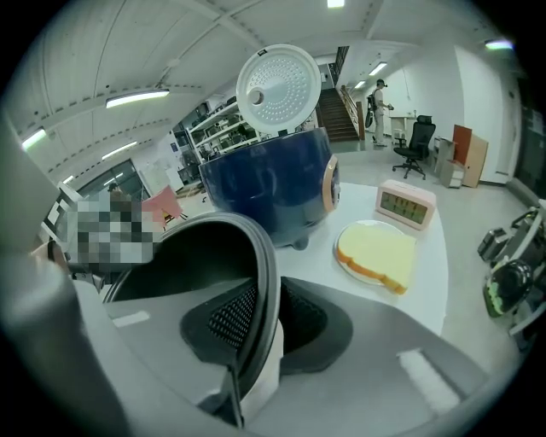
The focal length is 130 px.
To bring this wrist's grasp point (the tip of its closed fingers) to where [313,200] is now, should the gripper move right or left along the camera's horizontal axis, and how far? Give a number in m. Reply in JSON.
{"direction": "right", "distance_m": 0.074}

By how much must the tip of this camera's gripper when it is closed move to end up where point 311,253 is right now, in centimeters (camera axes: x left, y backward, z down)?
(-8.7, -13.4, 2.4)

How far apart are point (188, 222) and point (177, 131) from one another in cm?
624.9

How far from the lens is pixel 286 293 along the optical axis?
89 millimetres

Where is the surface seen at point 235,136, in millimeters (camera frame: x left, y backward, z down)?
(818, -2693, -1819)

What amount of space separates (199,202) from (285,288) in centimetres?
371.4

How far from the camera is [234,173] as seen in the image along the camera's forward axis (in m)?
0.171

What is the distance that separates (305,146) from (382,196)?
0.775 ft

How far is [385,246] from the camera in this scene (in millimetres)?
169

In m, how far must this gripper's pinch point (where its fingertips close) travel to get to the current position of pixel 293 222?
0.115

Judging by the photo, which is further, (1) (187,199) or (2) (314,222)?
(1) (187,199)

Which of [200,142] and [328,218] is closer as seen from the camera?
[328,218]

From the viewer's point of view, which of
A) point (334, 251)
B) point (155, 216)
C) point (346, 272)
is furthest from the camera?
point (155, 216)

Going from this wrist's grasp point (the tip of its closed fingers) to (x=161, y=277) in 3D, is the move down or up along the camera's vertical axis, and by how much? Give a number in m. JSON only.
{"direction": "down", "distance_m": 0.037}

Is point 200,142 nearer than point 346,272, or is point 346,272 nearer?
point 346,272

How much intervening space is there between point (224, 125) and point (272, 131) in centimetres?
327.2

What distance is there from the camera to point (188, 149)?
4.442 m

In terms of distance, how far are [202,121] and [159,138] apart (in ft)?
10.222

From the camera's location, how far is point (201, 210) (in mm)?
2712

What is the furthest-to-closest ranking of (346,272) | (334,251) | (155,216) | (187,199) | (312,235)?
(187,199), (155,216), (312,235), (334,251), (346,272)

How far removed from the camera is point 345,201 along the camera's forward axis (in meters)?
0.346

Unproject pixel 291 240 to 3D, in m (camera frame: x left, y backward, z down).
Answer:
(-0.038, -0.235, 0.047)

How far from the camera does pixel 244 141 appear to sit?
2.629 metres

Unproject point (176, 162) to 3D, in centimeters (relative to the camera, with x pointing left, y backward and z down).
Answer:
(393.8, -444.0, -217.2)

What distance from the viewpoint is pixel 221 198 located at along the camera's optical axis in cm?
20.3

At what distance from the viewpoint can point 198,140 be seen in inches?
123.39
